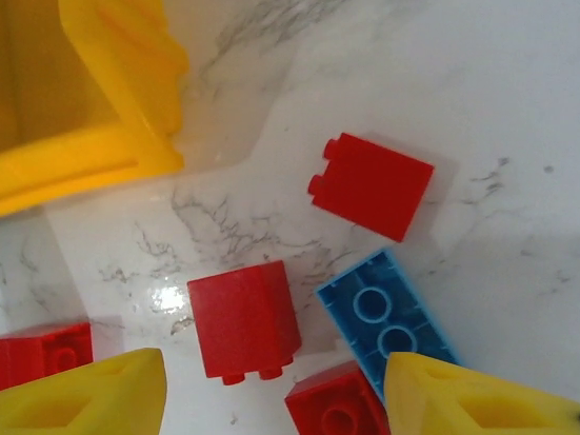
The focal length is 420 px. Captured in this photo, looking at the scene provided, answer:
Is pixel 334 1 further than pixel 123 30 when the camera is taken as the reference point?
Yes

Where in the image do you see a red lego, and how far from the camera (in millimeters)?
(242, 319), 156 millimeters

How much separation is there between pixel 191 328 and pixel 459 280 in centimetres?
12.1

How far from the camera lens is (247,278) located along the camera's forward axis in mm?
157

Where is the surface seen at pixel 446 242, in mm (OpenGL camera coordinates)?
(62, -10, -167)

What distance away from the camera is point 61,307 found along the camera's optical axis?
218mm

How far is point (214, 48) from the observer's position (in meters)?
0.198

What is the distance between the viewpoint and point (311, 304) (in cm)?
18.2

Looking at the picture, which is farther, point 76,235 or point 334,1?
point 76,235

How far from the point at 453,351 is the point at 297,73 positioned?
0.130m

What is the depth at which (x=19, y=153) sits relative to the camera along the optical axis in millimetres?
170

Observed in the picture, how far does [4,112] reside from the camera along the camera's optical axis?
0.708 ft

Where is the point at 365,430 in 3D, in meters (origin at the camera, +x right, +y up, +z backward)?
(0.028, -0.077, -0.152)

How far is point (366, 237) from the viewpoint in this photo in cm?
17.6

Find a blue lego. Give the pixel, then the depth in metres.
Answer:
(384, 319), 0.152 metres

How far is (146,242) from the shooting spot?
0.205 m

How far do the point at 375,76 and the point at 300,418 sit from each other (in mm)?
142

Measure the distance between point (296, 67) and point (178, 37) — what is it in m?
0.065

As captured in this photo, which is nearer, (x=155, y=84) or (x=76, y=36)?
(x=76, y=36)
